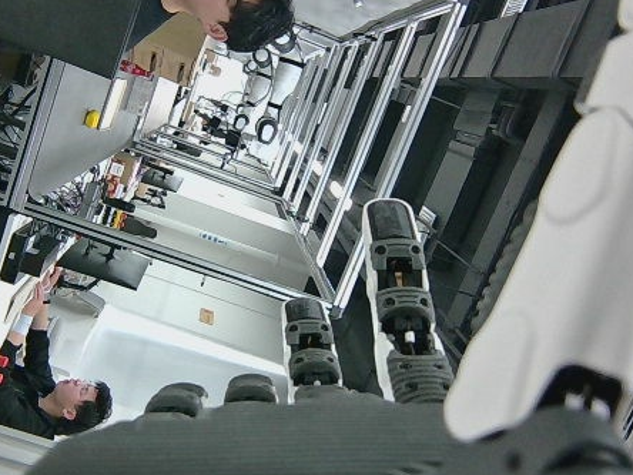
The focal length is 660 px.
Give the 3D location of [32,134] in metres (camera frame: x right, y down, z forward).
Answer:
(-0.929, -0.336, 2.098)

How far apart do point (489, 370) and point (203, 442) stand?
0.041 metres

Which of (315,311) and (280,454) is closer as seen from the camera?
(280,454)

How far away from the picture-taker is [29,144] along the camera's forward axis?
210.8 centimetres

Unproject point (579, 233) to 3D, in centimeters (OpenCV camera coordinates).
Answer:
(3.3, -0.1, 8.5)

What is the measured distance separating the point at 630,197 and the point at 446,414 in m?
0.038

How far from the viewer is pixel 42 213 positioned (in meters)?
2.243

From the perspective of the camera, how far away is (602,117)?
8.9cm

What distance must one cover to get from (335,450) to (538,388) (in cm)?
2.8

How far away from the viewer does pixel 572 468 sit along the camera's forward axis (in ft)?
0.249

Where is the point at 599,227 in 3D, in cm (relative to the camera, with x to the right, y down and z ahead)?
(3.5, -0.1, 8.4)

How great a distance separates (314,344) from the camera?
24.6 centimetres

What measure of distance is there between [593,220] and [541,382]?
0.021m

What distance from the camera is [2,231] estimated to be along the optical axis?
2.172 meters

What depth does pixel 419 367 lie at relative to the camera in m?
0.186

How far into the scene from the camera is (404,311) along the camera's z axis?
0.202 m

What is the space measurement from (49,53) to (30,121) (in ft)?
5.297

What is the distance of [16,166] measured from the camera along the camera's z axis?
2.130 meters

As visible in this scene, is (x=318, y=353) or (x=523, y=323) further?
(x=318, y=353)

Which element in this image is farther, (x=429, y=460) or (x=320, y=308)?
(x=320, y=308)

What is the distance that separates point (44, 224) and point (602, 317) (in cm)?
261.7
